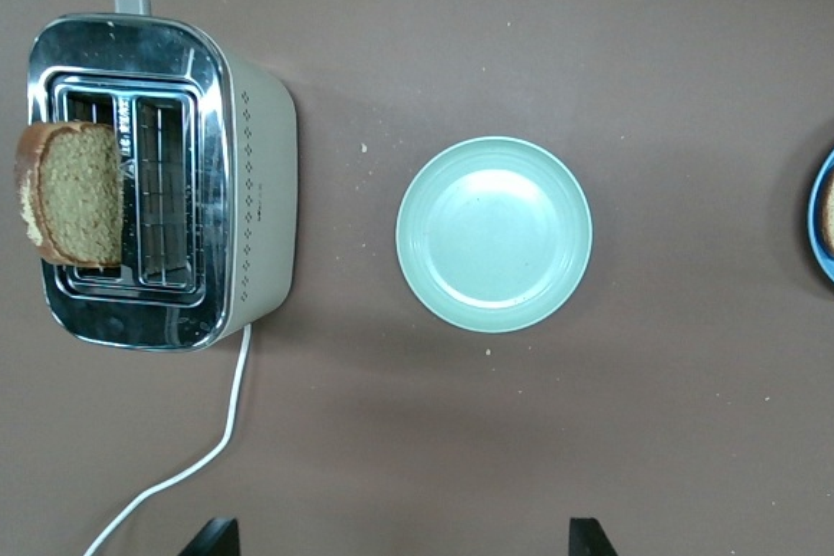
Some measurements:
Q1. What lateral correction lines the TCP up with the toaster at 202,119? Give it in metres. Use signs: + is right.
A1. -0.165

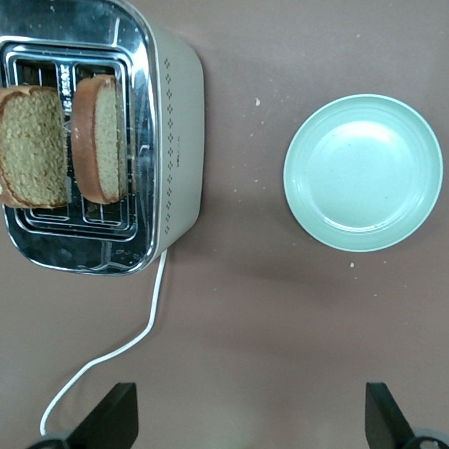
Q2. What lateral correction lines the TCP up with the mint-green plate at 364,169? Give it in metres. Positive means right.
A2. +0.124

